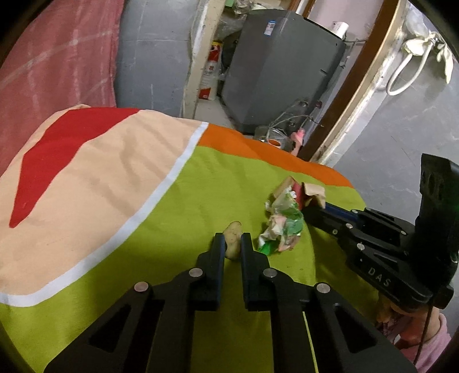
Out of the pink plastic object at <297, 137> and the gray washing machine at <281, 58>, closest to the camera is the gray washing machine.
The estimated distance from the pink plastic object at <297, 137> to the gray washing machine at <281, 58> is 46.8 cm.
